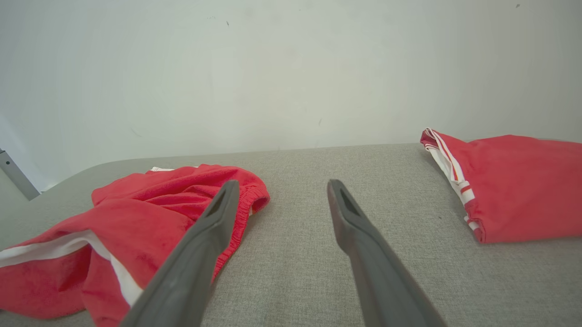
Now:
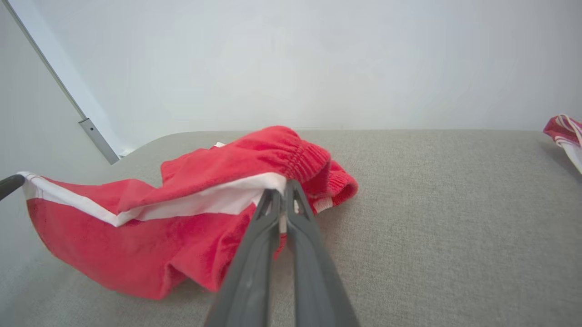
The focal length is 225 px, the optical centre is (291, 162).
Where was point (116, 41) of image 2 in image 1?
[43, 69]
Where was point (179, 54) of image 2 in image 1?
[114, 83]
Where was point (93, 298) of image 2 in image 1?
[17, 326]
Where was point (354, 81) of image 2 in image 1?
[285, 108]
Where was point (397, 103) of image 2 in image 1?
[322, 127]
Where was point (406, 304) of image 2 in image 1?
[310, 278]
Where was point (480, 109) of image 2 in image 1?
[385, 129]
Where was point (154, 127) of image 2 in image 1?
[85, 158]
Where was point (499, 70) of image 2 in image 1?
[394, 98]
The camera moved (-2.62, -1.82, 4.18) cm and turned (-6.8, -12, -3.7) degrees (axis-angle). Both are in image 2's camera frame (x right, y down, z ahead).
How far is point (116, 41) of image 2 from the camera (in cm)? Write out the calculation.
Same point in image 1: (43, 69)
Lens distortion: too large to triangulate
Depth: about 67.8 cm
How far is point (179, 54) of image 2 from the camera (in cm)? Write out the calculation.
Same point in image 1: (114, 83)
Lens distortion: too large to triangulate
Depth: about 61.2 cm
